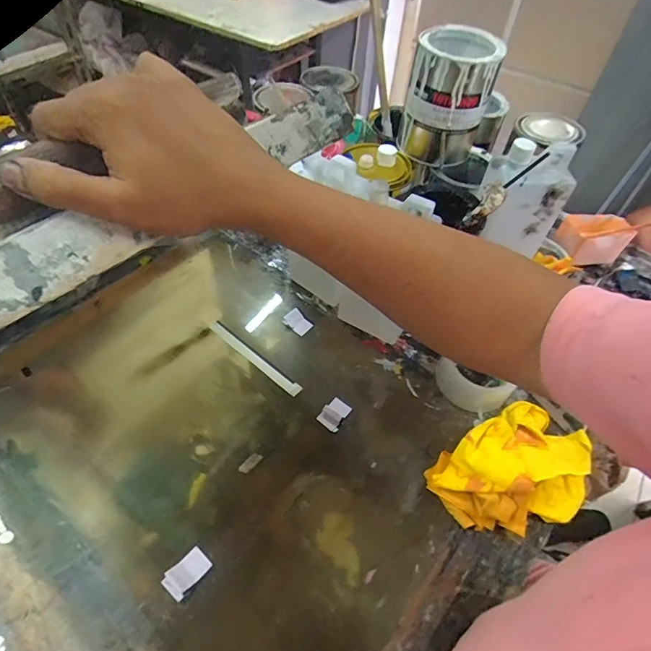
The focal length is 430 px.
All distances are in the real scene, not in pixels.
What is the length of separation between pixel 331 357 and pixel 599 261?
51.7 cm

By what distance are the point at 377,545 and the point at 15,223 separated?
0.527 metres

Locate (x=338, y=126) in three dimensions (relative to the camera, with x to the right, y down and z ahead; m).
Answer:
(0.011, -0.164, 0.356)

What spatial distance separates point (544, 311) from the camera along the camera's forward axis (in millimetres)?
288

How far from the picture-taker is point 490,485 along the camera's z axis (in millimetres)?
461

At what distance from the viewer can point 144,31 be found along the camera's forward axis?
2.160 meters

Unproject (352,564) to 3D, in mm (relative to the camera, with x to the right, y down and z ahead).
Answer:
(35, 314, 564)

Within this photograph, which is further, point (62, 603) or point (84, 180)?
point (62, 603)

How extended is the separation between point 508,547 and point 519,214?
1.310 feet

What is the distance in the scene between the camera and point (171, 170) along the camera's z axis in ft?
0.785

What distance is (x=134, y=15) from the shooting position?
2.127 m

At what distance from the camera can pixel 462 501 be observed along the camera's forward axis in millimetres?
471

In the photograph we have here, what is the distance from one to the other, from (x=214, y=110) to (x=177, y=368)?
1314 mm

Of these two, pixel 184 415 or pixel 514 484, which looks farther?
pixel 184 415

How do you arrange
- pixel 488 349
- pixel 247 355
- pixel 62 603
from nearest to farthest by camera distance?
pixel 488 349, pixel 62 603, pixel 247 355

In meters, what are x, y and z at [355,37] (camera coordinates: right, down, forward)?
(0.132, -1.257, 1.885)

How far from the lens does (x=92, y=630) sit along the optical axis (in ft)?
1.309

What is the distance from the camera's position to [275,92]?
2.371 ft

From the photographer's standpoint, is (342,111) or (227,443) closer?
(342,111)

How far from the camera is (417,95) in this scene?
1.819 ft

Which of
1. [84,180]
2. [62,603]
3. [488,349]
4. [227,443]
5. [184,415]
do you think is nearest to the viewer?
[84,180]

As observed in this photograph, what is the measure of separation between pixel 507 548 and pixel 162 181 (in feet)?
1.573

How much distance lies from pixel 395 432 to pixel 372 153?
0.377 meters
